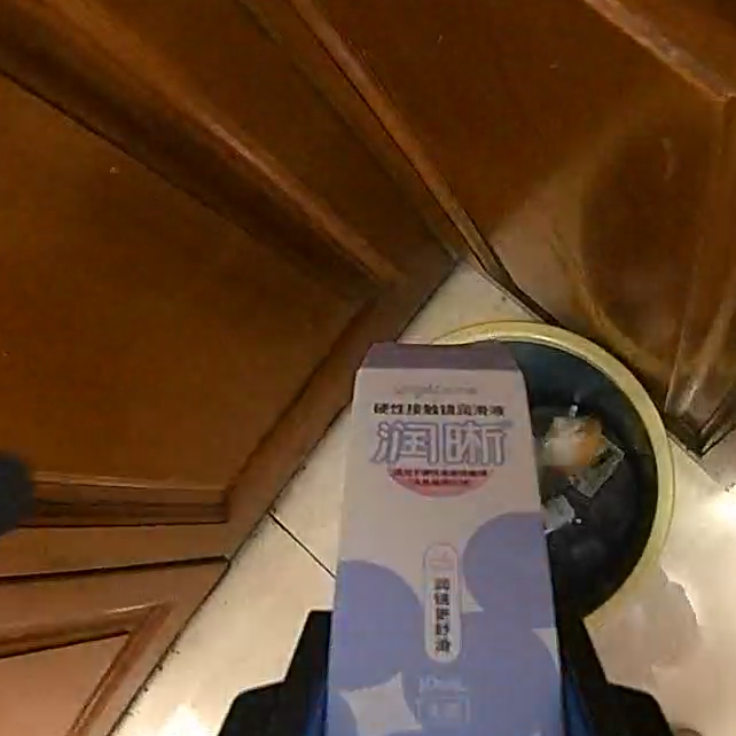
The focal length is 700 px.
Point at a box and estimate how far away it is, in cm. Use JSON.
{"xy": [443, 701], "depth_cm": 10.1}
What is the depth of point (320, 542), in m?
0.789
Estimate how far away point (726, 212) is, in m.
0.163
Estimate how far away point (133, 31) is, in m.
0.264
